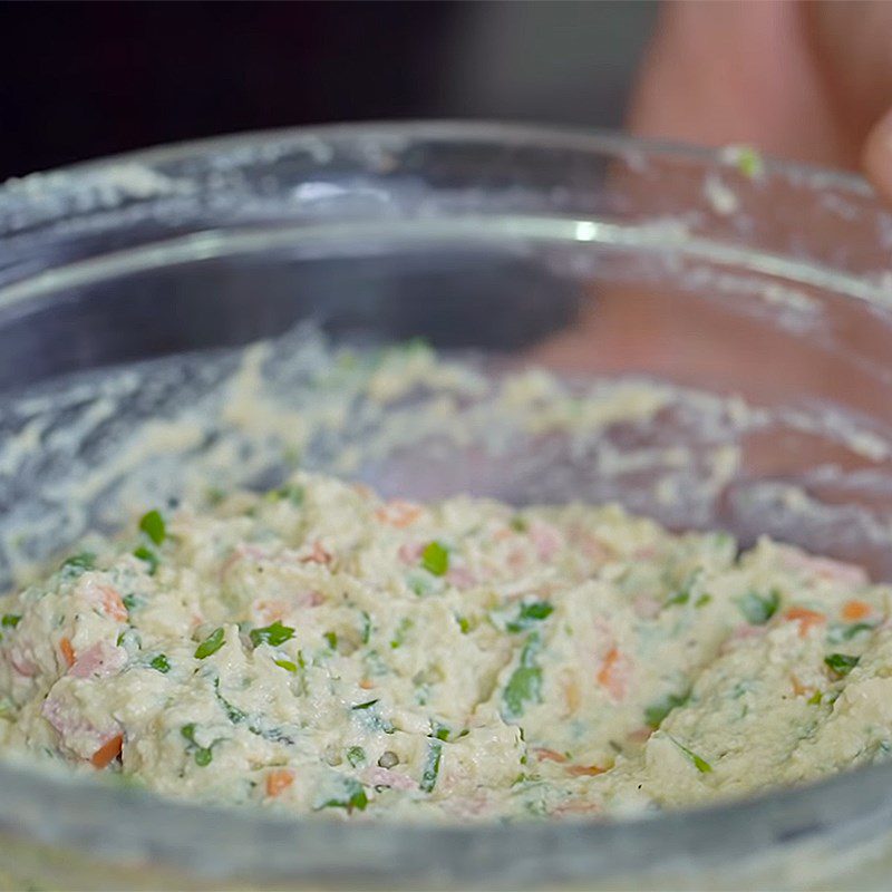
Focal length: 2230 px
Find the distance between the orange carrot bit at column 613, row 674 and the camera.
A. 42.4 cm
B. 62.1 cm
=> A
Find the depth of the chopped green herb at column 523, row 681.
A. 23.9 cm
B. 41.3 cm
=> B
